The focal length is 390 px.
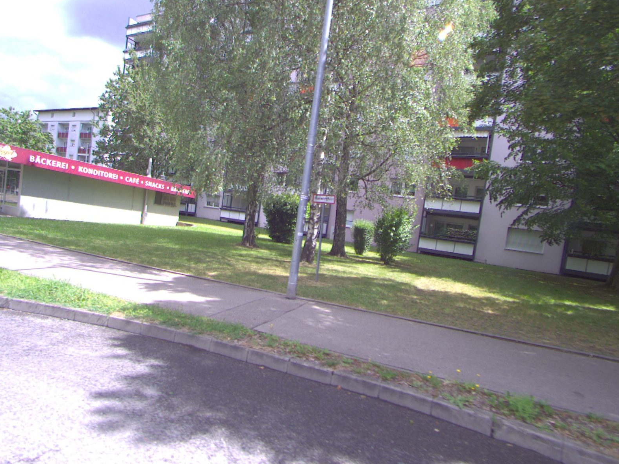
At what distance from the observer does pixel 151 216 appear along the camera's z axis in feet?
87.2

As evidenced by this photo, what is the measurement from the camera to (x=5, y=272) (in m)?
6.34

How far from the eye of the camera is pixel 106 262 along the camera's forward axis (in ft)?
28.9

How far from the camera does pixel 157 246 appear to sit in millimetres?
12565

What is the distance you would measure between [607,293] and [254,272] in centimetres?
1503

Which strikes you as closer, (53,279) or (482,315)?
(53,279)

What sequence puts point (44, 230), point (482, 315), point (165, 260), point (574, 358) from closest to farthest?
point (574, 358), point (482, 315), point (165, 260), point (44, 230)

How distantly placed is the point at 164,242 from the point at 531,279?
16.9 meters

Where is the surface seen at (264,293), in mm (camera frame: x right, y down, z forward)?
(-890, 1149, 7441)

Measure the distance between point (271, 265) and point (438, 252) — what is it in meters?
18.7

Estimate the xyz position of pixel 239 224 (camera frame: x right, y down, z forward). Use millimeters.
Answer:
(-6990, -736, 38046)

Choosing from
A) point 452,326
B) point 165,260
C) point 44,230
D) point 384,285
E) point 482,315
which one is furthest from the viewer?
point 44,230

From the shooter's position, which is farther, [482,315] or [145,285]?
[482,315]

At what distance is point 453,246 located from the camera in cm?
2712

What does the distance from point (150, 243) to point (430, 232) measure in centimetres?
2270

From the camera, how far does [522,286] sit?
49.0 feet

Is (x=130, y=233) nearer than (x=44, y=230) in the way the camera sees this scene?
No

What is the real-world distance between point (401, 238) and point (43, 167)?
59.1ft

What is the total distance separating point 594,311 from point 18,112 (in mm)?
73356

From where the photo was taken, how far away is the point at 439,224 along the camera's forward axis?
30.9 m

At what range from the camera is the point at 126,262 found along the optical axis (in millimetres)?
9132

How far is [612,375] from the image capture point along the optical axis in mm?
5162

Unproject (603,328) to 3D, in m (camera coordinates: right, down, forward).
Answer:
(6.25, 1.98, 8.69)
